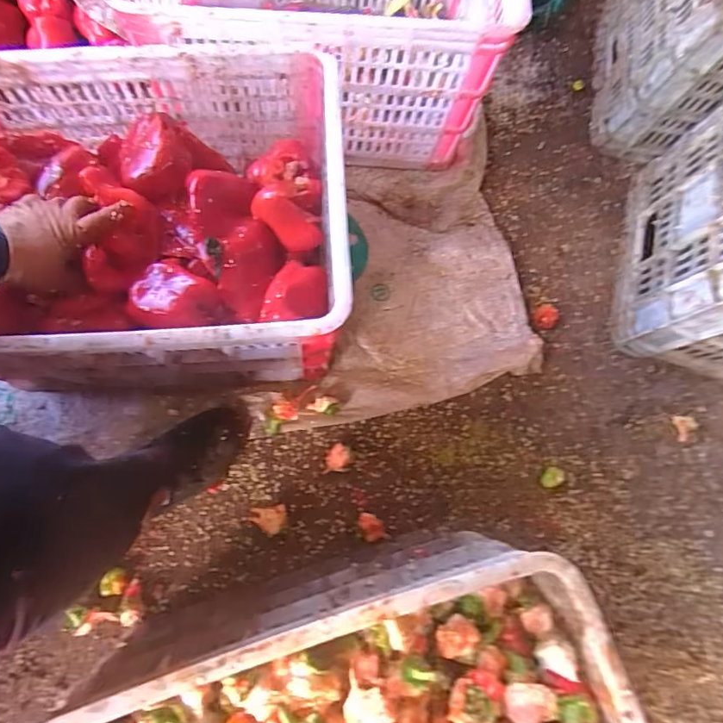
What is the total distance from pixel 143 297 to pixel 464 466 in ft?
1.66

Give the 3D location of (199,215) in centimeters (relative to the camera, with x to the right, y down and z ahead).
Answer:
(-20.2, -18.3, 57.1)

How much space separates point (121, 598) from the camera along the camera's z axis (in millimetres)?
643

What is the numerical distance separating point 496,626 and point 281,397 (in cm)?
37.4

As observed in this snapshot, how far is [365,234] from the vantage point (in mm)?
799

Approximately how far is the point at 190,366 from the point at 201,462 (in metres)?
0.14

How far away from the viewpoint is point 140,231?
55.8cm

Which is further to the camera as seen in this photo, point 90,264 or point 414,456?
point 414,456

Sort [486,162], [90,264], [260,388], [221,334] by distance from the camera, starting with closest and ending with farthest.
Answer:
[221,334]
[90,264]
[260,388]
[486,162]

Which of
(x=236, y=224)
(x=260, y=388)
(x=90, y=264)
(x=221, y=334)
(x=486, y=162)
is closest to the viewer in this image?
(x=221, y=334)

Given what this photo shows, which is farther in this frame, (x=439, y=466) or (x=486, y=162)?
(x=486, y=162)

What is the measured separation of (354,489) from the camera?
724 millimetres

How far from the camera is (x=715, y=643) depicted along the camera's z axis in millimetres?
745

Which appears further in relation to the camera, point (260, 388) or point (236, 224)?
point (260, 388)

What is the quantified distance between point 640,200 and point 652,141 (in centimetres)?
11.0

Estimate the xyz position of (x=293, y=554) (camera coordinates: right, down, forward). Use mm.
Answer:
(-100, 265, 698)

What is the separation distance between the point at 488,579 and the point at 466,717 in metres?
0.12

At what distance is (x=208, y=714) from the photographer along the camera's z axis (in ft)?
1.46

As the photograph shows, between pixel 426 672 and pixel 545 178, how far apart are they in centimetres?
76.2

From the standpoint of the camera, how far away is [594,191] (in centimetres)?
87.4

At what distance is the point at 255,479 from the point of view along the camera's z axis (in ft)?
2.33

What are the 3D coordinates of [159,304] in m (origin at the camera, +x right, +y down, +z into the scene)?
(-0.228, -0.065, 0.521)

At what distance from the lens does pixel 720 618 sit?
0.75m
